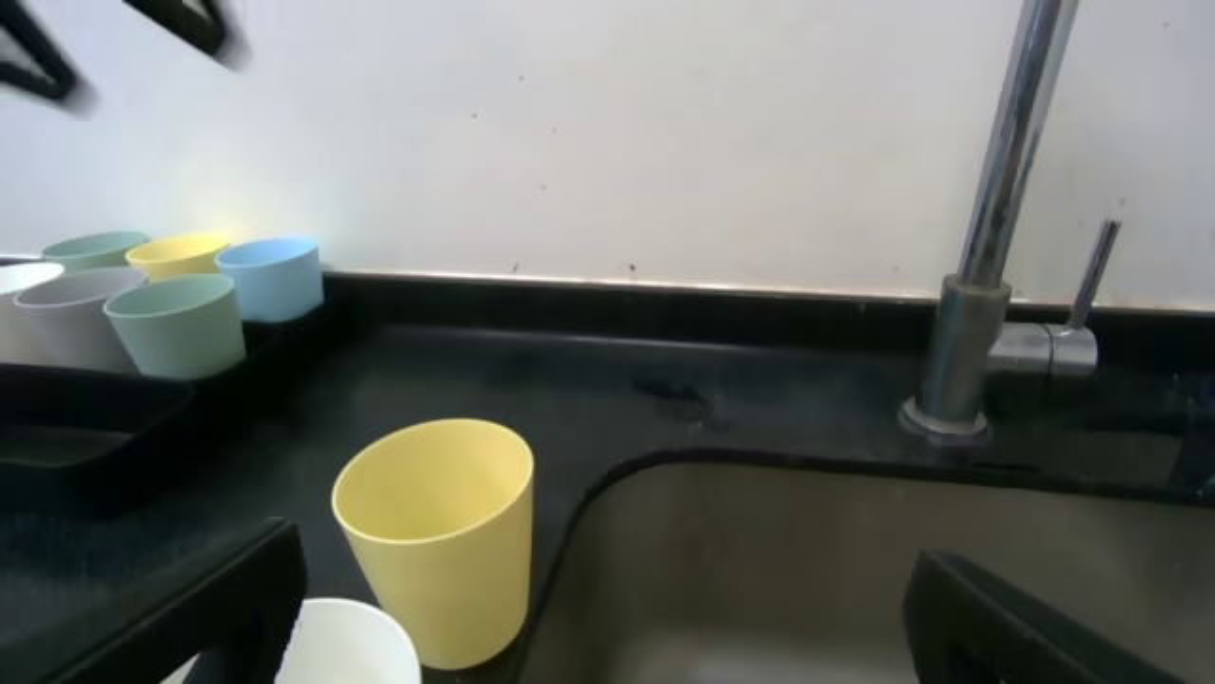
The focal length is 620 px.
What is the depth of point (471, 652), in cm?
25.8
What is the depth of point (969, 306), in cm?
36.1
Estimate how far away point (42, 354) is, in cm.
42.7
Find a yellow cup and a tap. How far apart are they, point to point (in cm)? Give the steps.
Yellow cup: pixel (431, 491), depth ≈ 28.1 cm
Tap: pixel (980, 344), depth ≈ 36.7 cm
Offset in the image plane ≈ 30.9 cm
Depth offset = 36.7 − 28.1 = 8.6 cm
Straight-line distance = √(offset in the image plane² + depth offset²) = √(30.9² + 8.6²) = 32.1 cm
